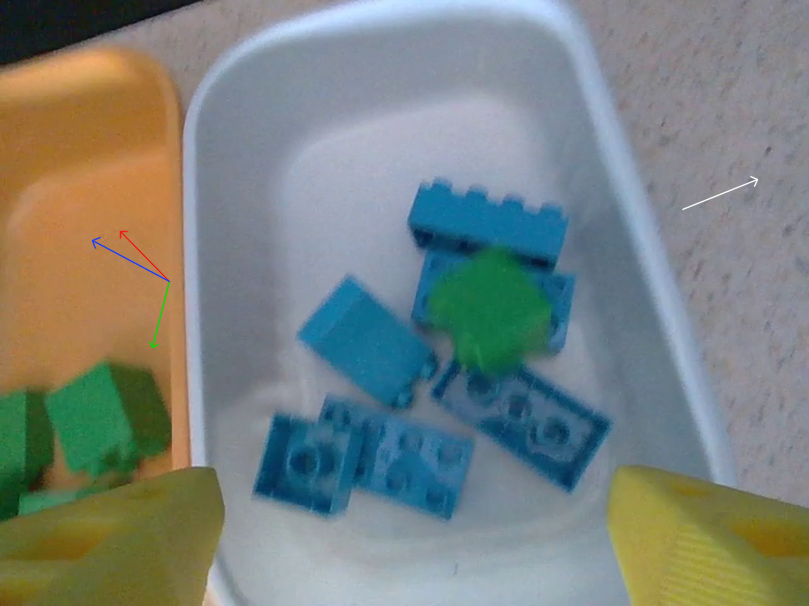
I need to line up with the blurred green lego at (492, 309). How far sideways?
3.0 centimeters right
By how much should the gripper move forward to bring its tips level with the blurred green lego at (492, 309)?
9.9 centimeters
